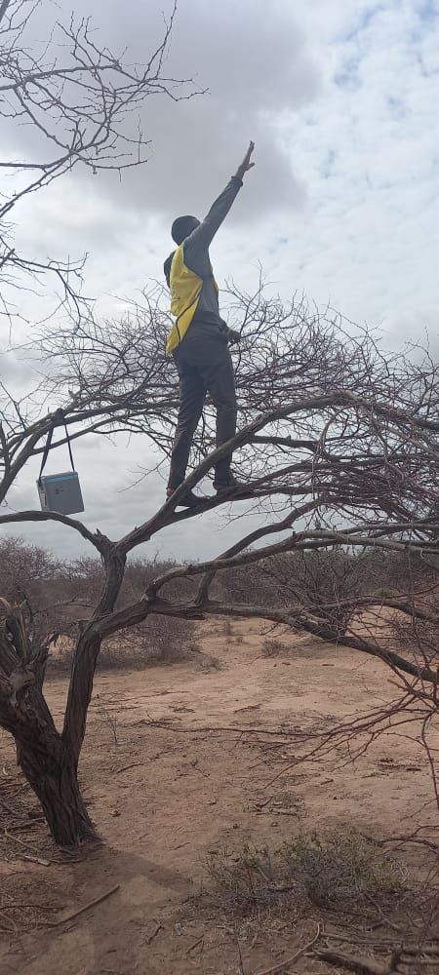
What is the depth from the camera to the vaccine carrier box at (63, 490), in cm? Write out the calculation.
Edge pixels: (58, 473), (66, 515)
True size across the view ~ 26.6 cm
Apparent size = sqrt((66 - 58)**2 + (515 - 473)**2) = 43 px
Focal length ~ 720 px
Distance from the camera = focal length * true size / apparent size = 720 * 26.6 / 43 = 445.4 cm
